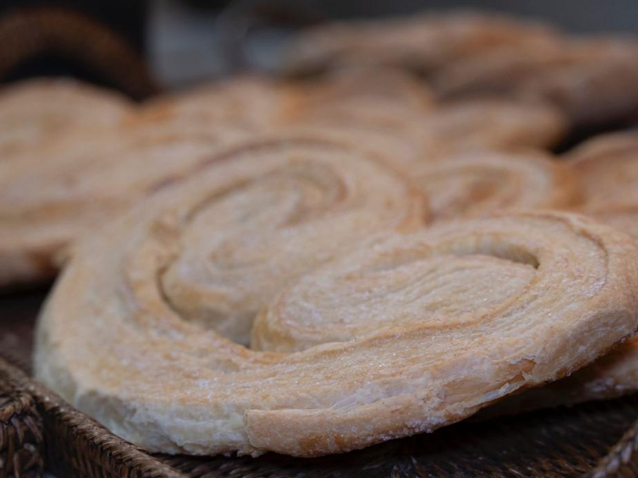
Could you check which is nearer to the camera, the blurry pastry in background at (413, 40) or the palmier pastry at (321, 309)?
palmier pastry
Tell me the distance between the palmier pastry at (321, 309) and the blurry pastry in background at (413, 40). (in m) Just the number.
0.239
